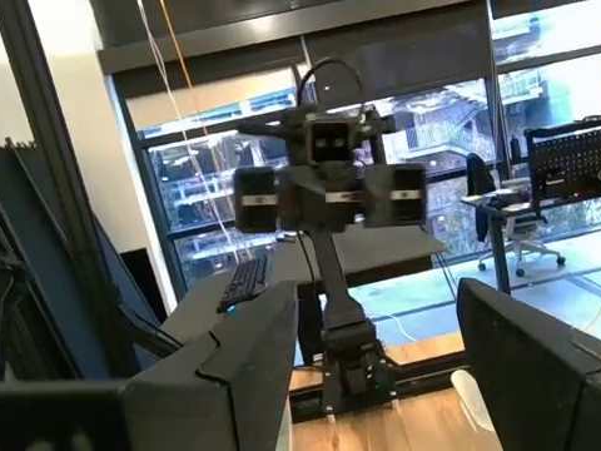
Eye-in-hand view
Looking through the camera, the surface at (271, 157) is about 3619 millimetres away.
Looking through the camera, the surface at (565, 351) is about 61 millimetres away.
Looking through the camera, the surface at (277, 335) is about 81 millimetres away.
Looking through the camera, the surface at (109, 238) is about 3444 millimetres away.
Looking through the camera, the surface at (562, 343) is about 64 millimetres away.
